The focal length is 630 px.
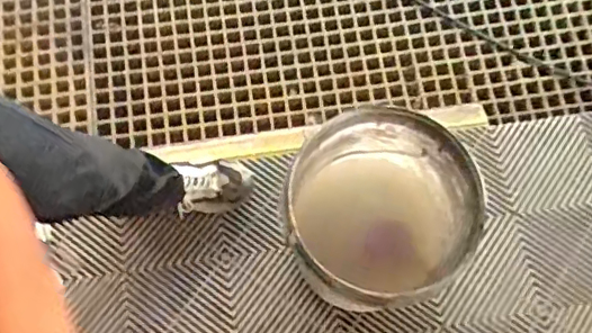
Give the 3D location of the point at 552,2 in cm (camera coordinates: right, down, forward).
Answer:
(92.5, -59.1, 228.8)

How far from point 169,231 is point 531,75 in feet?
4.069

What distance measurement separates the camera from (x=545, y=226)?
1.603 m

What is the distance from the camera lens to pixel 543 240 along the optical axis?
1583 mm

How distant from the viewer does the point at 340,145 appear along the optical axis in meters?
1.363

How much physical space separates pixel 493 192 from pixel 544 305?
0.982ft

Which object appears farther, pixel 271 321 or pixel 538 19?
pixel 538 19

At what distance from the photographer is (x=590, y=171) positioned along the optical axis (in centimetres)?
174.4

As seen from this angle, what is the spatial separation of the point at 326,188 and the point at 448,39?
34.36 inches

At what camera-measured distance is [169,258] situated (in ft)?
4.599

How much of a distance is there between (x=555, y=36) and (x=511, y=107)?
0.373m

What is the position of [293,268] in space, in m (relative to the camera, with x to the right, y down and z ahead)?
(-0.006, 0.229, 1.425)

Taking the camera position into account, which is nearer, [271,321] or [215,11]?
[271,321]

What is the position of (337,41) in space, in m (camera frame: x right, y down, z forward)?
(0.124, -0.378, 1.910)

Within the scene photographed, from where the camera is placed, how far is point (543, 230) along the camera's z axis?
5.224 feet

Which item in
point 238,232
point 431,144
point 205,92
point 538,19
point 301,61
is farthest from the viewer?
point 538,19

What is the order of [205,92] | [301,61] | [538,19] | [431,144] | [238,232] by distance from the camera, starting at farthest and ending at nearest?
1. [538,19]
2. [301,61]
3. [205,92]
4. [238,232]
5. [431,144]

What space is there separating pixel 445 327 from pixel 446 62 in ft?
2.961

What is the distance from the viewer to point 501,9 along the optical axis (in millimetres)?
2290

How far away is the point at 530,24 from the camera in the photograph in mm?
2163

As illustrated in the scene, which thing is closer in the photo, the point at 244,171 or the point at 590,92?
the point at 244,171

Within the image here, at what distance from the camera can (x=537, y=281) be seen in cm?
152.4

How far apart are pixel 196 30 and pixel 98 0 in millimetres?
1210
